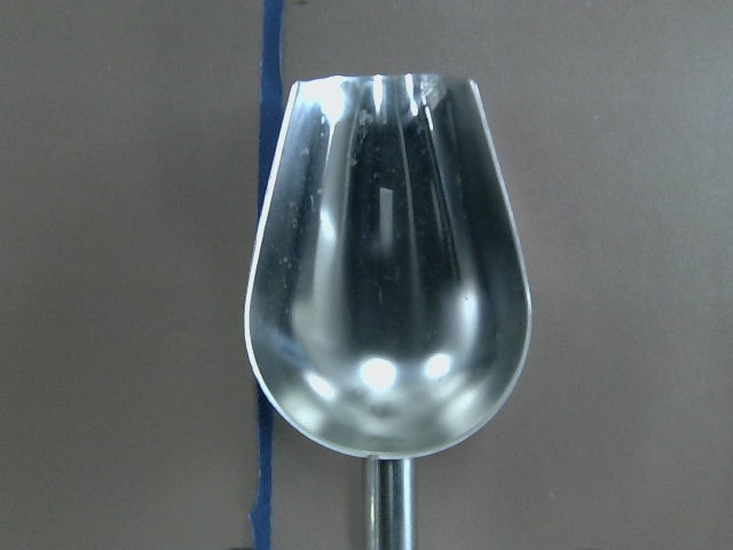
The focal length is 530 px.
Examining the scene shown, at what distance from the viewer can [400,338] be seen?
21.3 cm

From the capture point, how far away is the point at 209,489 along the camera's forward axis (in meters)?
0.230

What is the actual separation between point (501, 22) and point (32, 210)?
8.59 inches

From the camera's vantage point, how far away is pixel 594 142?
22.2 centimetres

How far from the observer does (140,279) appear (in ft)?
0.757

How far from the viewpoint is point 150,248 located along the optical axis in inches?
9.07

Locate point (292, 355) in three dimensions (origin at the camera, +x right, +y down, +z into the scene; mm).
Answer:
(-31, 34, 216)

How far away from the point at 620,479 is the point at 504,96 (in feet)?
0.554

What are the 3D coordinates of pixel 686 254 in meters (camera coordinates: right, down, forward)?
(0.134, -0.008, 0.222)

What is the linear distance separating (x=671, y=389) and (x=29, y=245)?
284 mm

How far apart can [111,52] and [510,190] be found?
18.2 centimetres

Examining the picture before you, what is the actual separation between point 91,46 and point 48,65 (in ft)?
0.068

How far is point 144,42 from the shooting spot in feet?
0.752

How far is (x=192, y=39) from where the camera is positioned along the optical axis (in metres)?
0.228

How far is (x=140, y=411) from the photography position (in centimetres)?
23.1

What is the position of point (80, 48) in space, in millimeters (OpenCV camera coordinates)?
(-125, -98, 230)

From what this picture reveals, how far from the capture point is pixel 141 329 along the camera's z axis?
231 millimetres

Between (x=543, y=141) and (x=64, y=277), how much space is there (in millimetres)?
215
